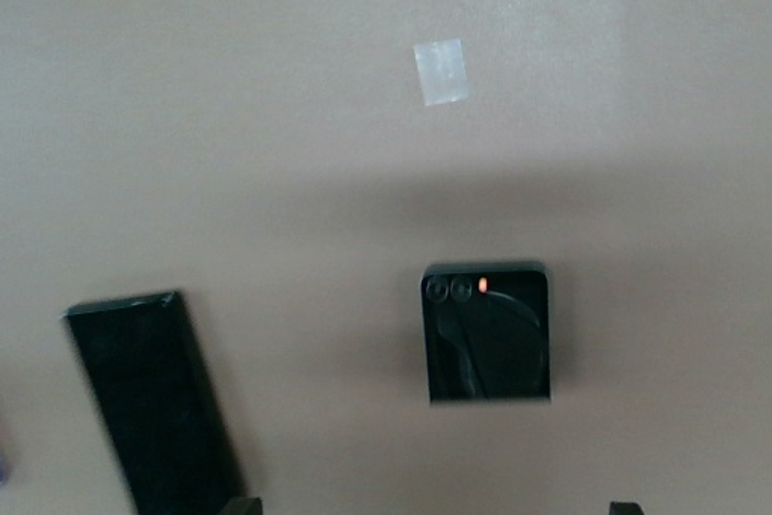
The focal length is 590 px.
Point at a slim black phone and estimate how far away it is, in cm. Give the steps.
Location: (139, 351)
Endpoints: (104, 425), (212, 390)
Apparent size = √((212 - 104)² + (425 - 390)²) = 114 px
Physical size ≈ 7.3 cm
Distance from the camera = focal length × physical size / apparent size = 590 × 7.3 / 114 = 37.8 cm
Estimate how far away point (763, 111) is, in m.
0.303
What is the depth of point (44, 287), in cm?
34.6
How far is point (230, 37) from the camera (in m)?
0.299
